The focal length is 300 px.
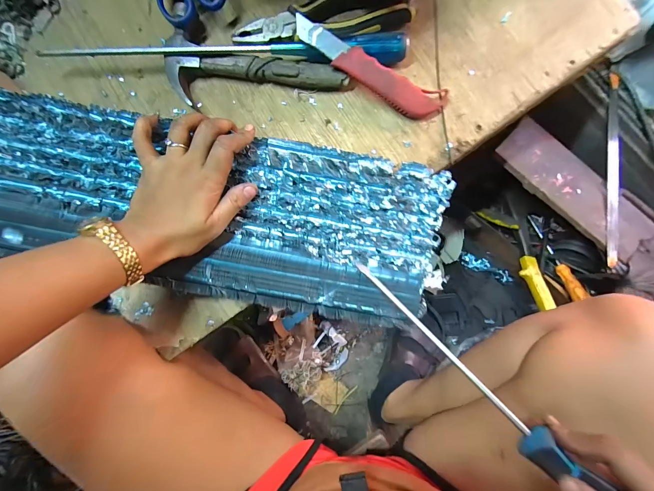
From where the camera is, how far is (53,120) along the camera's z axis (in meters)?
0.30

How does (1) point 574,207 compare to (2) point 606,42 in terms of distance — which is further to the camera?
(1) point 574,207

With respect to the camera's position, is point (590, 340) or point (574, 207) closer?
point (590, 340)

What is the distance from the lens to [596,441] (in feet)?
0.70

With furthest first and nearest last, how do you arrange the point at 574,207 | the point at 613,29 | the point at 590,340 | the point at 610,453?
the point at 574,207
the point at 613,29
the point at 590,340
the point at 610,453

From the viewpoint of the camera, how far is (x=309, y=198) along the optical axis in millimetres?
314

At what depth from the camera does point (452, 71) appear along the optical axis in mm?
325

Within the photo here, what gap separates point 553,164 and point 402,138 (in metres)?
0.25

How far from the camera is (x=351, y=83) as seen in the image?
0.33 metres

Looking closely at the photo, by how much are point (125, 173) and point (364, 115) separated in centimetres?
25.8

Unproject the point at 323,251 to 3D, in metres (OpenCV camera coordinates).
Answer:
(-0.004, 0.007, 0.312)

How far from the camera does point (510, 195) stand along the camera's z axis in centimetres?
52.8

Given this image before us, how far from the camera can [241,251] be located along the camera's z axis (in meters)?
0.31

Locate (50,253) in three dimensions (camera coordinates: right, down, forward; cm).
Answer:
(-19.2, 0.6, 21.1)

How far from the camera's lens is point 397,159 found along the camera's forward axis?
32.9cm

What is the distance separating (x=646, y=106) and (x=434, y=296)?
424 mm

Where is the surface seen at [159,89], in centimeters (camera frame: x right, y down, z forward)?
(-19.1, -17.8, 34.7)

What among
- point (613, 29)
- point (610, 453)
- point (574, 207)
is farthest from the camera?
point (574, 207)

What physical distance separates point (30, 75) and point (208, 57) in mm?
227

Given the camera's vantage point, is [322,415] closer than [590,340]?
No

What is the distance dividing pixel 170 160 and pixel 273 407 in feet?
1.44

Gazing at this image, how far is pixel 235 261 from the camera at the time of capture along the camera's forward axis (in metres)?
0.31

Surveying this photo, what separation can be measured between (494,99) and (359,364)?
21.16 inches
